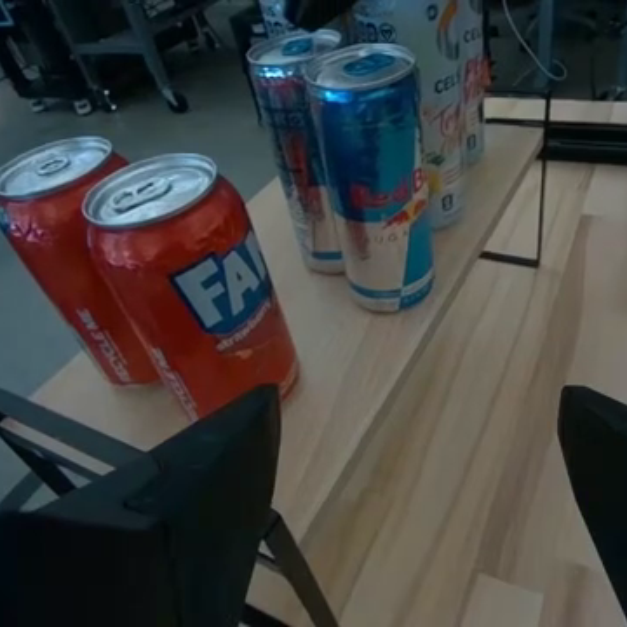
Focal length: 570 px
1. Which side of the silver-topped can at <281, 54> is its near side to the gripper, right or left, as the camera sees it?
Right.
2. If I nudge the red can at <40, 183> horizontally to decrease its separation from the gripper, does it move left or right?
Right.
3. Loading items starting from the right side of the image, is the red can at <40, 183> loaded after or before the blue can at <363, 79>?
After.
